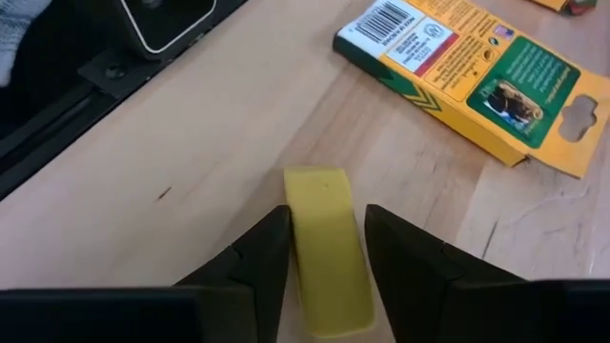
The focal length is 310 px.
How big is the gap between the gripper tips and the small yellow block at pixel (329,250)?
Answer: approximately 0.5 inches
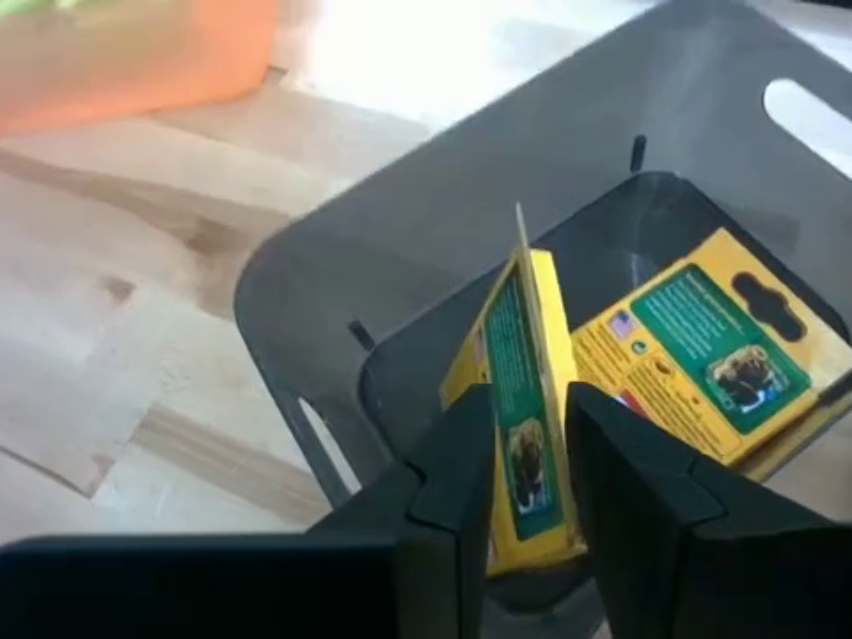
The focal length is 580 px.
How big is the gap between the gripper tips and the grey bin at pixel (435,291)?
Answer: approximately 5.6 inches
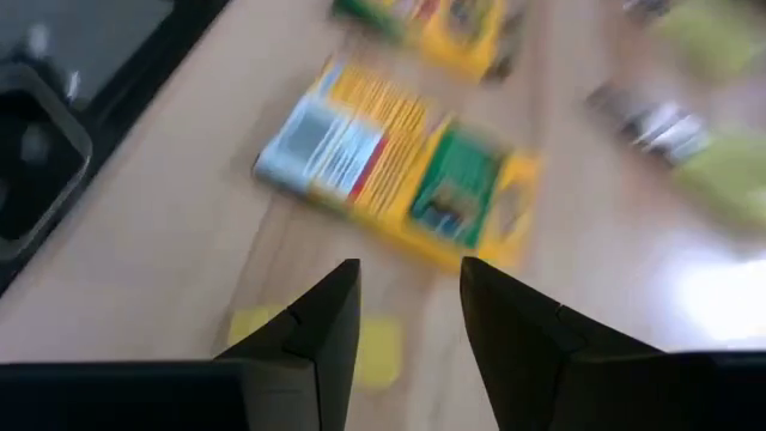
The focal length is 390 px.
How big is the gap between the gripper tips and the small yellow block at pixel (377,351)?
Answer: approximately 1.7 inches
